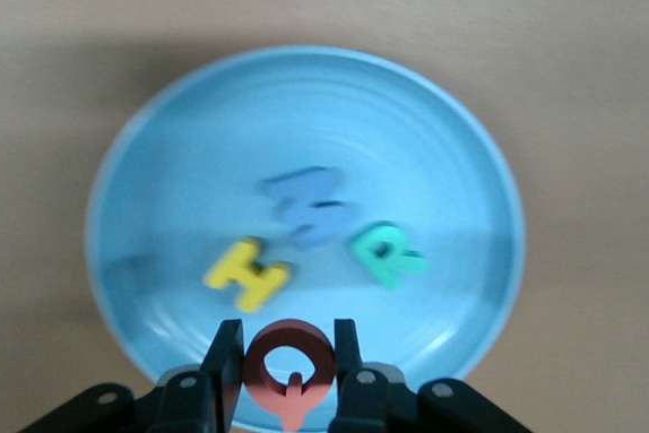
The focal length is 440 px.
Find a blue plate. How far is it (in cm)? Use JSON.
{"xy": [258, 117], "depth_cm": 19.9}
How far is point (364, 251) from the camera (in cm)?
21.6
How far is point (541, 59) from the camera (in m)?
0.199
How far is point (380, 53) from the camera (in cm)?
19.7
